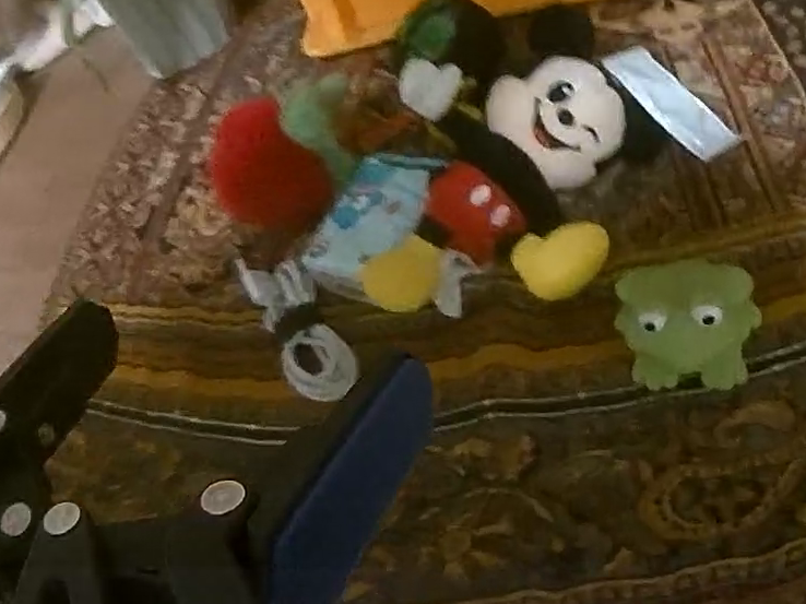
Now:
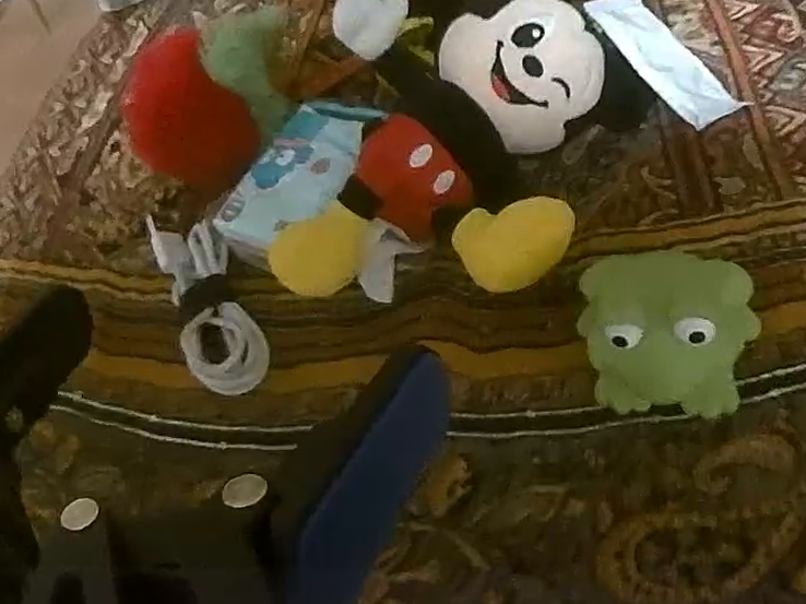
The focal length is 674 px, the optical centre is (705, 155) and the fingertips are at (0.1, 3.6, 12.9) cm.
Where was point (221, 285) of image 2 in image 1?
[311, 312]
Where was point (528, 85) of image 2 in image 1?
[563, 133]
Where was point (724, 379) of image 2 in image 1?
[735, 357]
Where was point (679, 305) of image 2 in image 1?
[694, 298]
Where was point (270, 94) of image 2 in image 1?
[337, 149]
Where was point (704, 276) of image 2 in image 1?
[714, 278]
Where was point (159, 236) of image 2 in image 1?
[250, 274]
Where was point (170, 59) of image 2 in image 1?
[251, 124]
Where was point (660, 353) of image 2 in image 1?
[681, 336]
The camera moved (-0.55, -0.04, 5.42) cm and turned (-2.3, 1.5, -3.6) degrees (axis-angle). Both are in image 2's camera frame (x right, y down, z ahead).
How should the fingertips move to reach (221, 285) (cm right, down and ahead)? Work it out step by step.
Match in image 1: (311, 312)
Lens distortion: too large to triangulate
Depth: about 19.5 cm
Right of the camera: about -17.6 cm
Down from the camera: about 4.7 cm
From the fingertips = (right, down, depth) - fingertips = (-17.6, 4.7, 19.5) - (0.1, 3.6, 12.9) = (-17.7, 1.1, 6.6) cm
Between the fingers? no
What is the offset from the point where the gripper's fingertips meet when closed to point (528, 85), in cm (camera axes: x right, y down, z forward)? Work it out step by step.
Match in image 1: (563, 133)
Lens distortion: too large to triangulate
Depth: about 22.8 cm
Right of the camera: about -6.2 cm
Down from the camera: about -2.4 cm
From the fingertips = (right, down, depth) - fingertips = (-6.2, -2.4, 22.8) - (0.1, 3.6, 12.9) = (-6.3, -6.0, 9.9) cm
Between the fingers? no
